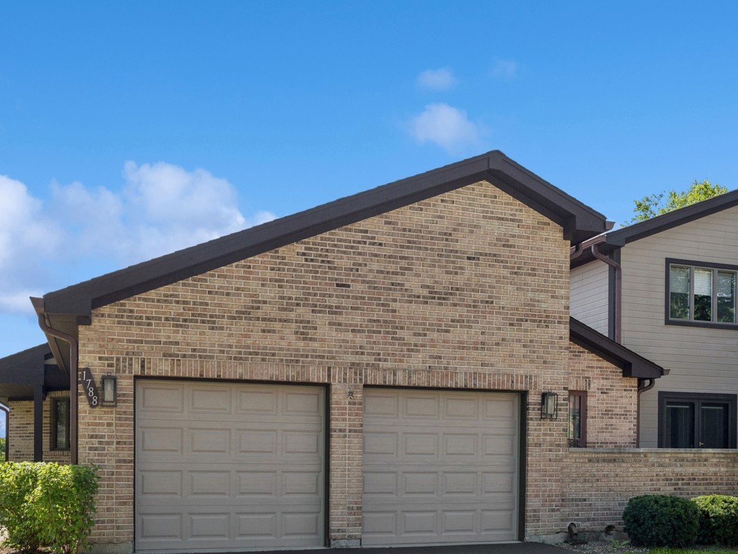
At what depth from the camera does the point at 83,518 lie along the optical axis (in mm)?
10899

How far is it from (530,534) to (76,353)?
7.12m

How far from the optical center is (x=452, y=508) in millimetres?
13201

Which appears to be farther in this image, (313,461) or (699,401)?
(699,401)

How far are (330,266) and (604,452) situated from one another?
17.5 feet

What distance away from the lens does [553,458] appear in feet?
44.8

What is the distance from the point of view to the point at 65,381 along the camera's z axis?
19.9m

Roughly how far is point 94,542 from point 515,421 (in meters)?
6.33

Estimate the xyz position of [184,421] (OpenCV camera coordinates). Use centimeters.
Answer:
(-248, 194, 1197)

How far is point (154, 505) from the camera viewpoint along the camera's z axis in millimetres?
11779

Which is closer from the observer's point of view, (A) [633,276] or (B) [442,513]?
(B) [442,513]

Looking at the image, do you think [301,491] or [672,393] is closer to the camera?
[301,491]

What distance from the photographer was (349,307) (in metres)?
12.7

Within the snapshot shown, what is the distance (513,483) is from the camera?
13.6m

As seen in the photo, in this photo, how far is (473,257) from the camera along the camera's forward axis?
13536mm

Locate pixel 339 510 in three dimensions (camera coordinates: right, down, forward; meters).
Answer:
(-0.41, 3.26, 12.40)

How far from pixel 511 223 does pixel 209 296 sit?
4812 mm

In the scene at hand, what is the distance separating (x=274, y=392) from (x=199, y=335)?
1.35m

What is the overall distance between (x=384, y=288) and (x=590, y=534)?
506 cm

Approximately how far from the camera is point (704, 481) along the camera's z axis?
14714 mm

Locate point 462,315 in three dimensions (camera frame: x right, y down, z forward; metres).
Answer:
(1.40, 0.58, 13.33)
